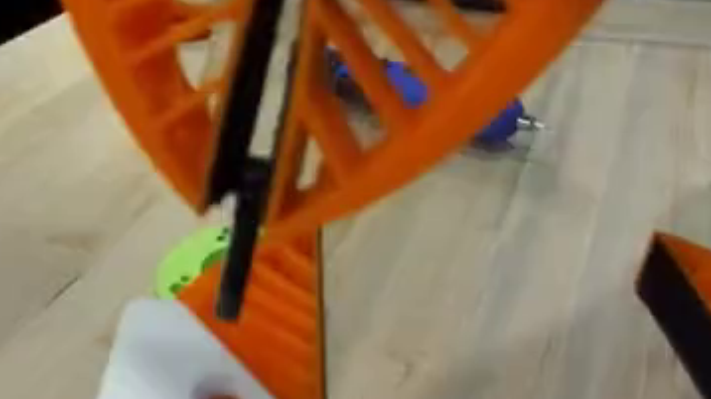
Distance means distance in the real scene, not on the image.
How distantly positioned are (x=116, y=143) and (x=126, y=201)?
0.287 feet

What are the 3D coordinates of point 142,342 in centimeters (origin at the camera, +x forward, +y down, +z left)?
(12.1, 2.4, 3.7)

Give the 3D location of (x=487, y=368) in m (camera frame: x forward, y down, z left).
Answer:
(0.379, 0.088, -0.068)

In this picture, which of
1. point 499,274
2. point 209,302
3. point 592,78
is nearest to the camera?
point 209,302

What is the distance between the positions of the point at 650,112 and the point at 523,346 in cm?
30.0

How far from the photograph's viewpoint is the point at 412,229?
475mm

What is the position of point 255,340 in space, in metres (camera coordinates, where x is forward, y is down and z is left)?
(0.145, 0.029, 0.020)

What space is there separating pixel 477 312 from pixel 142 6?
321mm

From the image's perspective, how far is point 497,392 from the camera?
36.5 centimetres

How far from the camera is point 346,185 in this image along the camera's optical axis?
12.5cm

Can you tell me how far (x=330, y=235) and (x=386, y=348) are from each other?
105mm

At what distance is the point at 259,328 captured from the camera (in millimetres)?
161

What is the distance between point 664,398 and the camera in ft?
1.198

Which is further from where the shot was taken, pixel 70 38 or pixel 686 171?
pixel 70 38

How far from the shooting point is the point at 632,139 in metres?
0.569

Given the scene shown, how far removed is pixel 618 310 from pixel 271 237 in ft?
1.093

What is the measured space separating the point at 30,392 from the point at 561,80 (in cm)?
49.8

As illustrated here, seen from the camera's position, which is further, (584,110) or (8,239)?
(584,110)

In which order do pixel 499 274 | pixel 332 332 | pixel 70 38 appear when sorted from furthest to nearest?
pixel 70 38 → pixel 499 274 → pixel 332 332

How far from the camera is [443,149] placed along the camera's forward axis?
0.397 feet

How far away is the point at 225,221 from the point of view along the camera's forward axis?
482 millimetres

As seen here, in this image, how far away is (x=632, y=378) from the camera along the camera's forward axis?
37.4cm

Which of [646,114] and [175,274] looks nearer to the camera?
[175,274]
